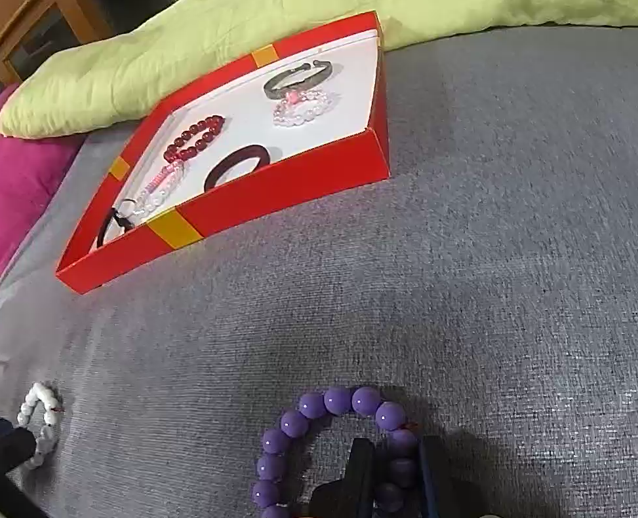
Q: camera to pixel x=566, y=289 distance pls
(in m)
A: 0.123 meters
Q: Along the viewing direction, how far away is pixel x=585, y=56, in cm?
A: 24.4 centimeters
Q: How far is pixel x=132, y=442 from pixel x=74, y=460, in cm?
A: 5.6 centimeters
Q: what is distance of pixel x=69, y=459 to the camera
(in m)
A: 0.178 meters
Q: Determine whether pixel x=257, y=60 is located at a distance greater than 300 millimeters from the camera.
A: Yes
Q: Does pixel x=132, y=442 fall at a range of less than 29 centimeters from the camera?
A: Yes
